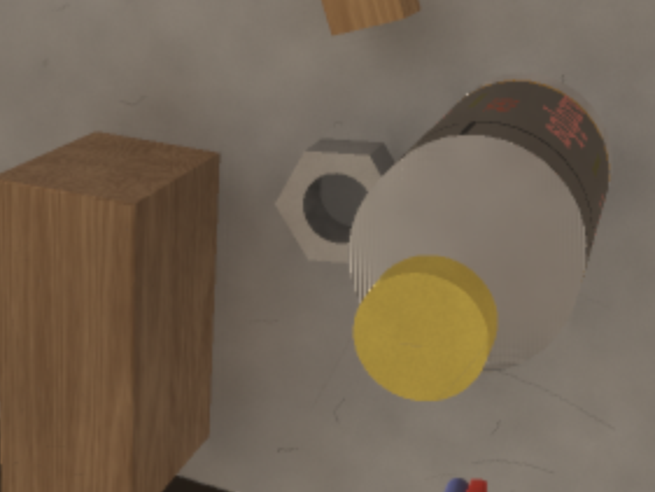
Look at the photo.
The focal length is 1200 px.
Q1. depth of the nut at <308, 197>
No need to be exact. Answer in a sentence.
A1. The nut at <308, 197> has a depth from the camera of 43 centimetres.

Q2. Relative to the camera, is the spot at pixel <150, 322> nearer than the bottle at <479, 236>? Return a boolean.
A2. False

Q3. Depth estimate for the spot at pixel <516, 287>, please. No need to be exact. Answer in a sentence.
A3. Seen from the camera, the spot at pixel <516, 287> lies at a depth of 28 centimetres.

Q4. What is the depth value of the spot at pixel <409, 280>? No need to be exact. Answer in a sentence.
A4. The spot at pixel <409, 280> lies at roughly 26 centimetres from the camera.

Q5. How far away does the spot at pixel <52, 469> sit from the point where this was shot? No need to be exact. Answer in a sentence.
A5. The spot at pixel <52, 469> is at a depth of 42 centimetres.

